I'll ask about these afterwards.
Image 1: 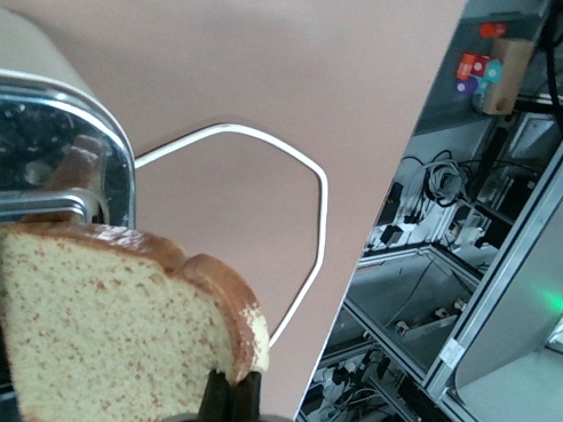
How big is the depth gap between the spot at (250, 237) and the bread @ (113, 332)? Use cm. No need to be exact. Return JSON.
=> {"estimate_cm": 36}
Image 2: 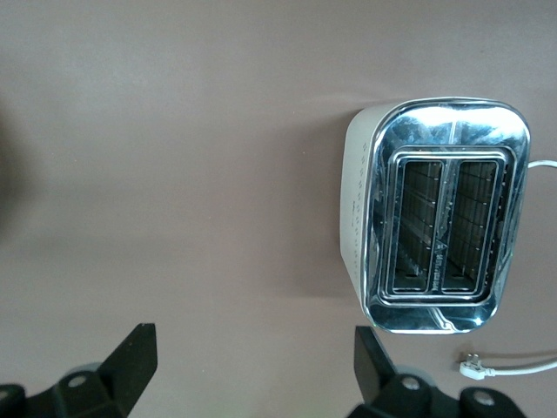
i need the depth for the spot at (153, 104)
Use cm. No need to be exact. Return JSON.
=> {"estimate_cm": 48}
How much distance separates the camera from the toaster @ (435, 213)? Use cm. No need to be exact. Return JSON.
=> {"estimate_cm": 33}
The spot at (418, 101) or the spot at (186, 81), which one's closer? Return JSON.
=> {"estimate": "spot at (418, 101)"}
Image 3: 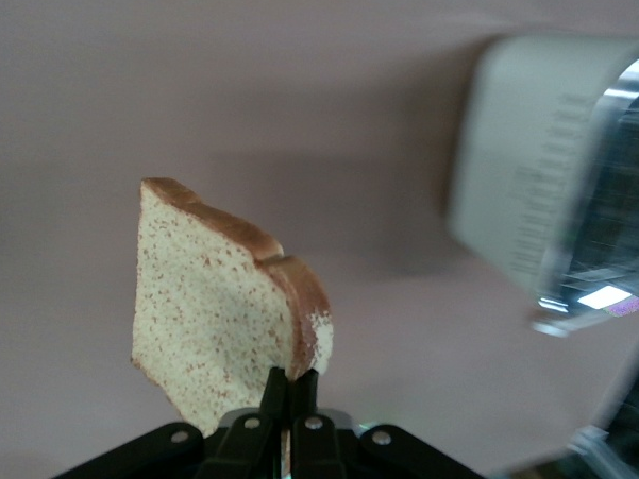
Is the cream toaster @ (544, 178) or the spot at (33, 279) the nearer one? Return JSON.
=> {"estimate": "cream toaster @ (544, 178)"}
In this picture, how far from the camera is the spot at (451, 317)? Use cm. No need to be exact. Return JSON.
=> {"estimate_cm": 63}
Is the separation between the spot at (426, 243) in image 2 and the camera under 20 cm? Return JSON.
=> {"estimate": false}
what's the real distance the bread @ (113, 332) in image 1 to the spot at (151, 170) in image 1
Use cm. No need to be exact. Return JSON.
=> {"estimate_cm": 26}
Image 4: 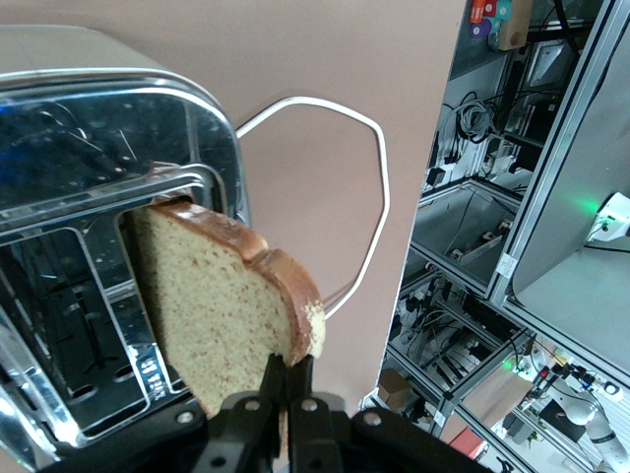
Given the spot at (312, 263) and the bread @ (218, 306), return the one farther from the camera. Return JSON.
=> {"estimate": "spot at (312, 263)"}
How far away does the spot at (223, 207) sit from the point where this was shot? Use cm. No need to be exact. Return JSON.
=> {"estimate_cm": 21}
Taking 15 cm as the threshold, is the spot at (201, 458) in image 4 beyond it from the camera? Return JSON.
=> {"estimate": false}
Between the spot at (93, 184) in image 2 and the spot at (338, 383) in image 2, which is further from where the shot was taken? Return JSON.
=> {"estimate": "spot at (338, 383) in image 2"}
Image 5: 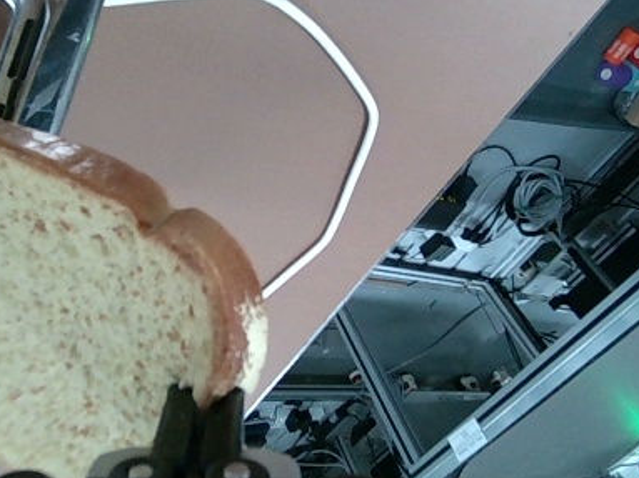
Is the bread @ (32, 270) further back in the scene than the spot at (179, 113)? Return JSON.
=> {"estimate": false}
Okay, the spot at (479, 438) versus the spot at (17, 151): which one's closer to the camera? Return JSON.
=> {"estimate": "spot at (17, 151)"}
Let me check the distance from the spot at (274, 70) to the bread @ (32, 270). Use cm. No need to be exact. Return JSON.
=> {"estimate_cm": 32}
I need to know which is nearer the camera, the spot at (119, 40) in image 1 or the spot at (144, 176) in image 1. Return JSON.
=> {"estimate": "spot at (119, 40) in image 1"}
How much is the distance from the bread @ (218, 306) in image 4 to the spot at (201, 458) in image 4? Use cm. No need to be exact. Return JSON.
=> {"estimate_cm": 8}
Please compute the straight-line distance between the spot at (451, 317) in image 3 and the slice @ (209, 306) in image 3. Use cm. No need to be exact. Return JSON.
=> {"estimate_cm": 53}
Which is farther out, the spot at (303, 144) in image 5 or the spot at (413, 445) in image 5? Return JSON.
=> {"estimate": "spot at (413, 445) in image 5"}
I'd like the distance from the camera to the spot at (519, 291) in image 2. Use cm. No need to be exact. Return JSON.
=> {"estimate_cm": 55}
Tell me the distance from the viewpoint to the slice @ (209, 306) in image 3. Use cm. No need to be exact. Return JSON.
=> {"estimate_cm": 17}
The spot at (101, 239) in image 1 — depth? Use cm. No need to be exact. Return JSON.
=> {"estimate_cm": 16}
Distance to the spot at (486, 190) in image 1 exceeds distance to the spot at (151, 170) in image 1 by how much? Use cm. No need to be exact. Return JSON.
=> {"estimate_cm": 174}
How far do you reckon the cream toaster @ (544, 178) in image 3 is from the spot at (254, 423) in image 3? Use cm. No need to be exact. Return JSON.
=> {"estimate_cm": 34}
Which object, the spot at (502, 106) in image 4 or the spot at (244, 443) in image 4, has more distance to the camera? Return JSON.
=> {"estimate": "spot at (502, 106) in image 4"}
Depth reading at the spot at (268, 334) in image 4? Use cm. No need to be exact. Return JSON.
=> {"estimate_cm": 15}
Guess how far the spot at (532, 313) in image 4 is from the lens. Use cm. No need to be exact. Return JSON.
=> {"estimate_cm": 130}
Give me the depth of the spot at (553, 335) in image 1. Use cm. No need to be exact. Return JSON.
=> {"estimate_cm": 161}
